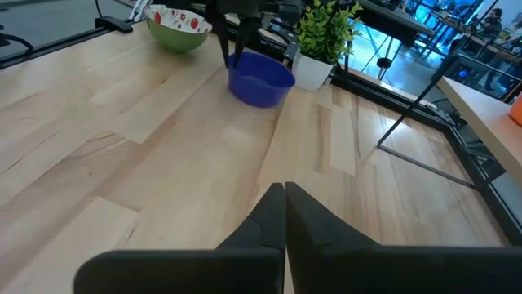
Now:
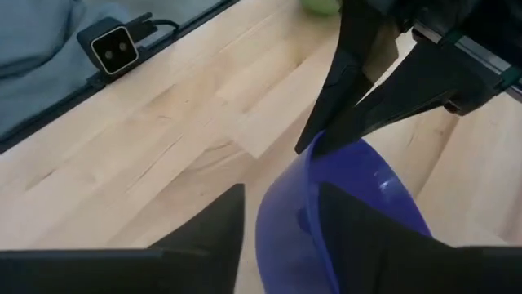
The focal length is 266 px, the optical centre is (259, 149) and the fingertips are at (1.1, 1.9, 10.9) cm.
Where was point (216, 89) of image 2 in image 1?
[87, 97]
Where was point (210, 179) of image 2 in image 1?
[96, 162]
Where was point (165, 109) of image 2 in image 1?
[29, 112]
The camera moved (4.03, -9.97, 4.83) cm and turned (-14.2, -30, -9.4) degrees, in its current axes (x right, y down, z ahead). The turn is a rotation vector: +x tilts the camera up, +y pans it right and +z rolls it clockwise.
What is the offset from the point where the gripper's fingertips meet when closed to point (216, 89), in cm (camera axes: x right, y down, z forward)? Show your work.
In image 1: (87, 97)
Lens distortion: small
With the camera's turn undone = (87, 97) rotated by (14.2, 30, 9.4) degrees = (254, 22)
Disparity in y = 22 - 89 = -67 px
Pixels from centre = 22 - 149 = -127 px
Depth = (focal length * move down - pixels from centre * move ahead) / disparity = (266 * (-9.97) - (-127) * 4.83) / (-67) = (-2652.02 - (-613.41)) / (-67) = -2038.61 / (-67) = 30.4 cm
Right of the camera = (x - centre x) * depth / focal length = (216 - 259) * 30.4 / 266 = -4.9 cm
Down from the camera = (y - centre y) * depth / focal length = (89 - 149) * 30.4 / 266 = -6.9 cm
From the fingertips = (right, down, depth) - fingertips = (-4.9, -6.9, 30.4) - (1.1, 1.9, 10.9) = (-6.0, -8.8, 19.5) cm
Between the fingers? no
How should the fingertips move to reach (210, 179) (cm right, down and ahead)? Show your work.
In image 1: (96, 162)
Lens distortion: small
With the camera's turn undone = (96, 162) rotated by (14.2, 30, 9.4) degrees = (255, 84)
Disparity in y = 84 - 179 = -95 px
Pixels from centre = 84 - 149 = -65 px
Depth = (focal length * move down - pixels from centre * move ahead) / disparity = (266 * (-9.97) - (-65) * 4.83) / (-95) = (-2652.02 - (-313.95)) / (-95) = -2338.07 / (-95) = 24.6 cm
Right of the camera = (x - centre x) * depth / focal length = (210 - 259) * 24.6 / 266 = -4.5 cm
Down from the camera = (y - centre y) * depth / focal length = (179 - 149) * 24.6 / 266 = 2.8 cm
From the fingertips = (right, down, depth) - fingertips = (-4.5, 2.8, 24.6) - (1.1, 1.9, 10.9) = (-5.6, 0.9, 13.7) cm
Between the fingers? no
